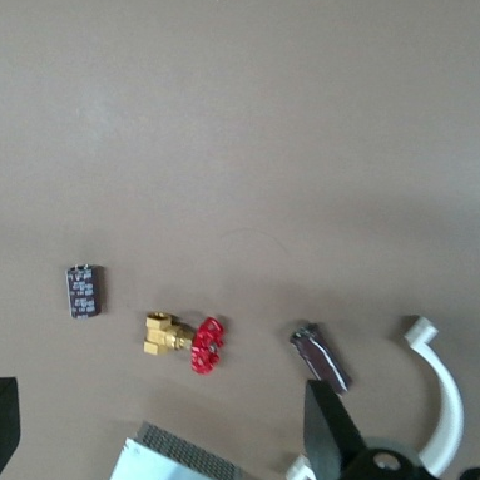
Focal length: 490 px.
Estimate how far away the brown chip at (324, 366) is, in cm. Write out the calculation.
True size ≈ 6.9 cm
Endpoints: (299, 326), (342, 393)
Size in pixels = √((342 − 299)² + (393 − 326)²) = 80 px
Depth = focal length × true size / size in pixels = 490 × 6.9 / 80 = 42.3 cm
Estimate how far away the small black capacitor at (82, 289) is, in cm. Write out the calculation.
True size ≈ 5.0 cm
Endpoints: (82, 264), (84, 317)
Size in pixels = √((84 − 82)² + (317 − 264)²) = 53 px
Depth = focal length × true size / size in pixels = 490 × 5.0 / 53 = 46.2 cm
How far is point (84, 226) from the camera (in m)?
0.478
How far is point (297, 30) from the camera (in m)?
0.425
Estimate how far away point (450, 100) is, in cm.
41.1
